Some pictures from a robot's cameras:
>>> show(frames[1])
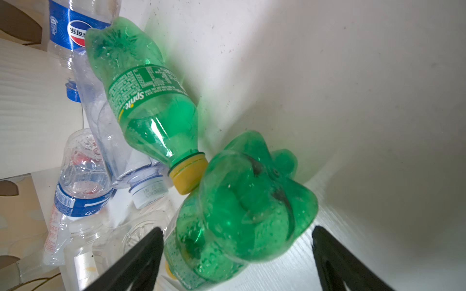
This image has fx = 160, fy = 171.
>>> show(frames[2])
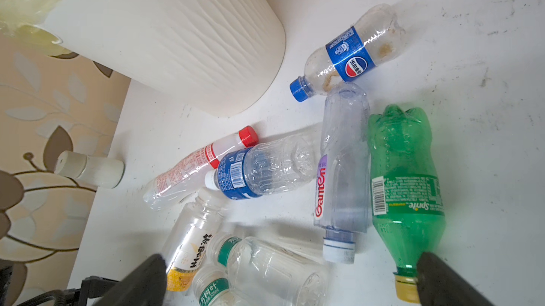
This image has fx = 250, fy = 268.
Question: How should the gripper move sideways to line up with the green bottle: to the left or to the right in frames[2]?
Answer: right

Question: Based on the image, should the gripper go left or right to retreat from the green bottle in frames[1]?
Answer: right

